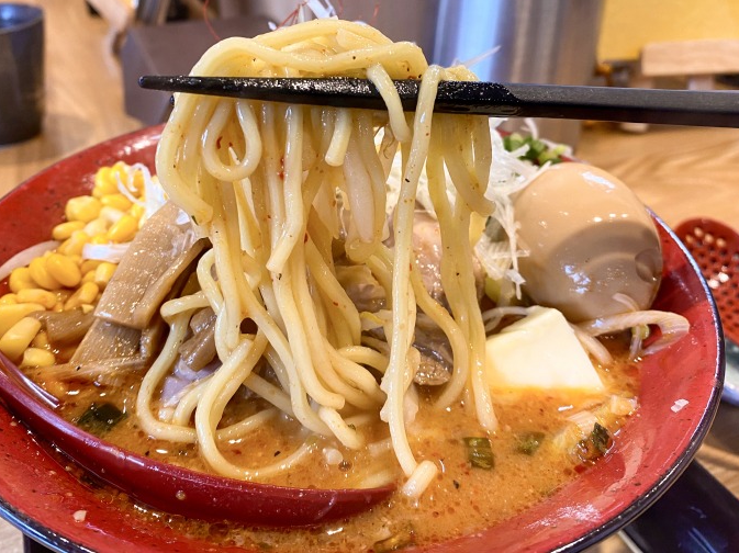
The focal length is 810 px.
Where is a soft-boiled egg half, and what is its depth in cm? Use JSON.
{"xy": [586, 244], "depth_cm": 23.5}
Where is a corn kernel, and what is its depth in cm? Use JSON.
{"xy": [9, 318], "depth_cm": 23.2}
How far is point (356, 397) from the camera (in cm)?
21.3
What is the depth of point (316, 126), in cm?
19.4
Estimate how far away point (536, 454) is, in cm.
20.5
